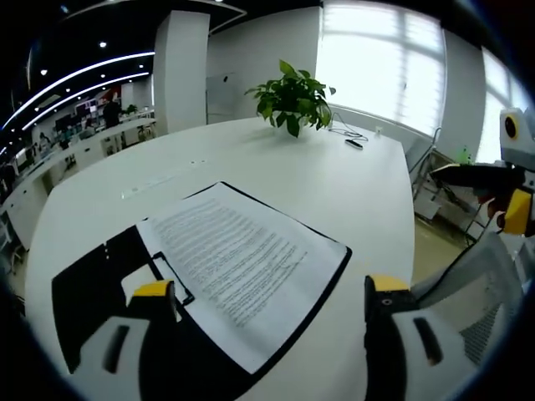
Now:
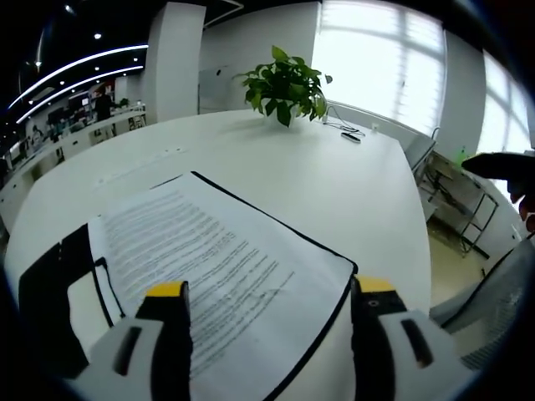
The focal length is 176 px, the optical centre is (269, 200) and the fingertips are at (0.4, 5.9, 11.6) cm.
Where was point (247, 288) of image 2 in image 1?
[277, 263]
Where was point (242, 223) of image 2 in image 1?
[270, 221]
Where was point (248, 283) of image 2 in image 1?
[278, 259]
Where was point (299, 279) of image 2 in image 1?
[310, 255]
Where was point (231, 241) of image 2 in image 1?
[264, 234]
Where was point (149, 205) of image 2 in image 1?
[193, 210]
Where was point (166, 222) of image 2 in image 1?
[212, 223]
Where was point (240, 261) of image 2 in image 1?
[272, 246]
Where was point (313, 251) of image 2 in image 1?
[320, 239]
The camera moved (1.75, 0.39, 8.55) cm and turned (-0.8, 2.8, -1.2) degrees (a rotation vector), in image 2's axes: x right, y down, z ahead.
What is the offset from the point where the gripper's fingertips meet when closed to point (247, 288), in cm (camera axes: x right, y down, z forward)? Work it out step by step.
In image 1: (277, 263)
Lens distortion: too large to triangulate
Depth ≈ 13.5 cm
Right of the camera ≈ -1.9 cm
Down from the camera ≈ 7.5 cm
From the fingertips = (right, down, depth) - fingertips = (-1.9, 7.5, 13.5) - (0.4, 5.9, 11.6) = (-2.3, 1.6, 1.9) cm
Between the fingers? no
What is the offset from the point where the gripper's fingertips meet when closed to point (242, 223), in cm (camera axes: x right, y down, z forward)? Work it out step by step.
In image 1: (270, 221)
Lens distortion: small
Without the rotation = (270, 221) rotated by (0.8, -2.8, 1.2) degrees = (261, 218)
Parallax in x = 261 - 242 = 19 px
Pixels from centre = 261 - 269 = -8 px
Depth = (focal length * move right - pixels from centre * move ahead) / parallax = (176 * 1.75 - (-8) * 8.55) / 19 = (308 - (-68.4)) / 19 = 376.4 / 19 = 19.8 cm
Right of the camera = (x - centre x) * depth / focal length = (242 - 269) * 19.8 / 176 = -3.0 cm
Down from the camera = (y - centre y) * depth / focal length = (223 - 200) * 19.8 / 176 = 2.6 cm
From the fingertips = (right, down, depth) - fingertips = (-3.0, 2.6, 19.8) - (0.4, 5.9, 11.6) = (-3.4, -3.3, 8.2) cm
Between the fingers? no
